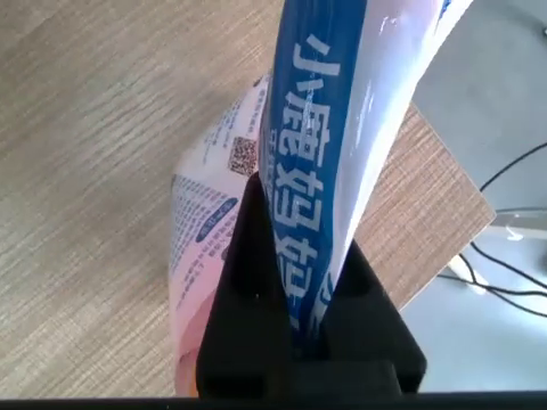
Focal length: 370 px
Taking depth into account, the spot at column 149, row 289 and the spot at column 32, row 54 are 14.5 cm apart.
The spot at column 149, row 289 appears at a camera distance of 20.9 cm.
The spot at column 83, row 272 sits 20.1 cm from the camera.
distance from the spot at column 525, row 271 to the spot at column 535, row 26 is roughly 78.0 cm
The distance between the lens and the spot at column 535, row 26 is 123.6 cm.
